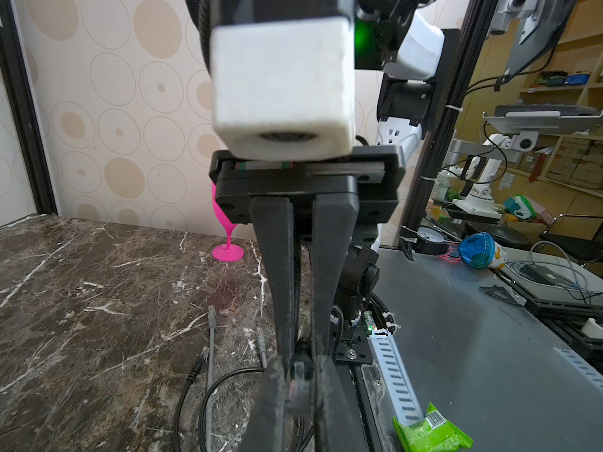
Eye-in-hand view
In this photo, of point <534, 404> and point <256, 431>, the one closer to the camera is point <256, 431>.
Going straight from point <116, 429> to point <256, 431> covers 320 millimetres.
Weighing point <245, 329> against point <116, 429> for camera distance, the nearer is point <116, 429>.
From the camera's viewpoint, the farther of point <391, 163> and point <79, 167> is point <79, 167>.
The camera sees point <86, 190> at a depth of 689 millimetres.
